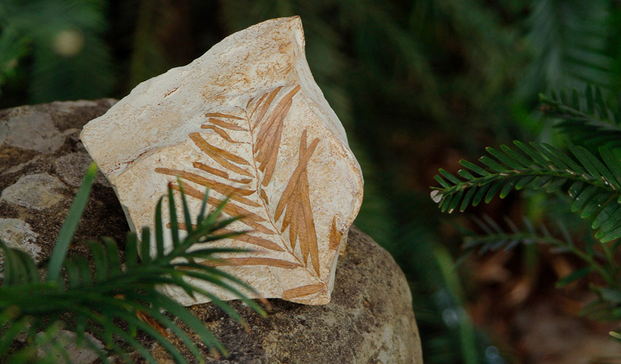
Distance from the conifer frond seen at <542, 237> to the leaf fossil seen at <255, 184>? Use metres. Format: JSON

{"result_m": 0.188}

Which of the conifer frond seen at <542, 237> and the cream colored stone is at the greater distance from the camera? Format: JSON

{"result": "conifer frond"}

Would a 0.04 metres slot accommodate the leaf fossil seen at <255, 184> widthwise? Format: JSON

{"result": false}

